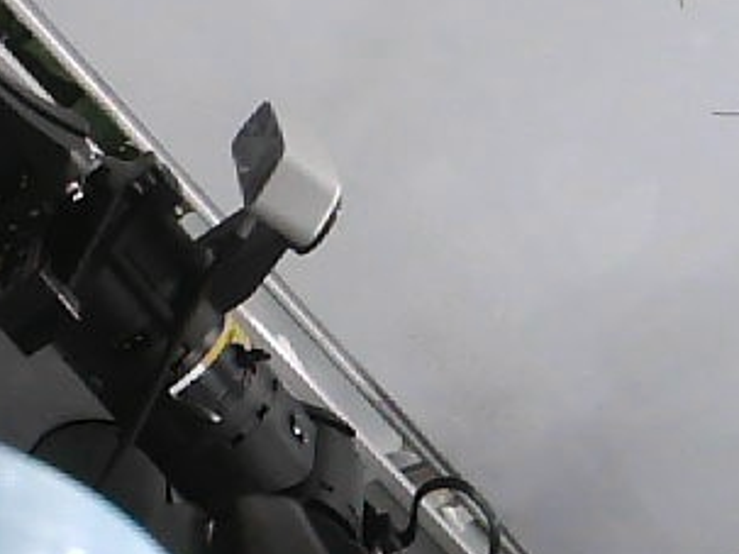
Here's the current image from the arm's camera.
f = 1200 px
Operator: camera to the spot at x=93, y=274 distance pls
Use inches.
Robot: 15.8 in.
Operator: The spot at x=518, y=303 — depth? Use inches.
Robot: 50.1 in.
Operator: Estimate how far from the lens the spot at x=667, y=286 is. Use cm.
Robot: 128.8 cm.
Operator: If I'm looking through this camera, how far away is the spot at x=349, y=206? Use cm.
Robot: 117.5 cm.
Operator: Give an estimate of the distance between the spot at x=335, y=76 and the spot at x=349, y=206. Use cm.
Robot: 13.7 cm.
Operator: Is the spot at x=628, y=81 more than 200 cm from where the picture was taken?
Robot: No.
